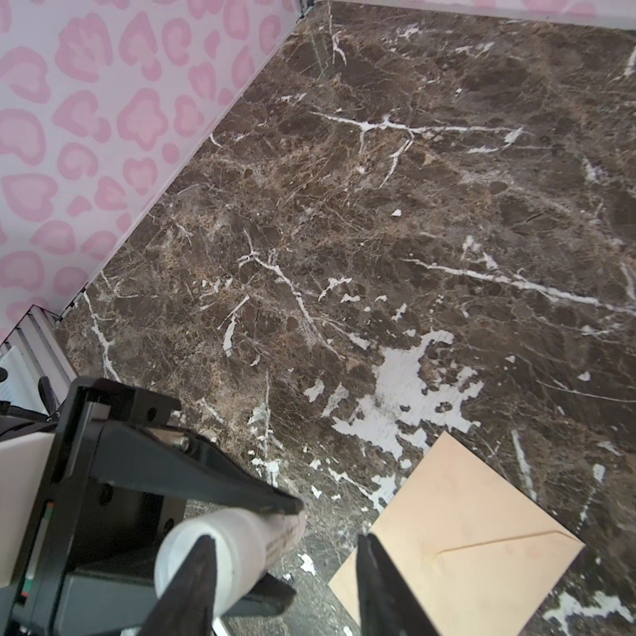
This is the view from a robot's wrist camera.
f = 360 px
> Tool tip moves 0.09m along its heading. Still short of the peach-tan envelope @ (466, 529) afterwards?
yes
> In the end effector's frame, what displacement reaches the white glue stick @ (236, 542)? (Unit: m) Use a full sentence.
I can touch the white glue stick @ (236, 542) with my fingertips by moving 0.014m to the left, 0.019m down and 0.007m forward.
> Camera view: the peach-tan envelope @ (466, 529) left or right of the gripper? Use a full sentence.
In the photo, the peach-tan envelope @ (466, 529) is found to the right of the gripper.
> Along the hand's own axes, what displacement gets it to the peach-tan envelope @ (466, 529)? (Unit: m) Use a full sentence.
In the end effector's own frame, reaching the peach-tan envelope @ (466, 529) takes a move of 0.147m to the right, 0.179m down and 0.119m forward.
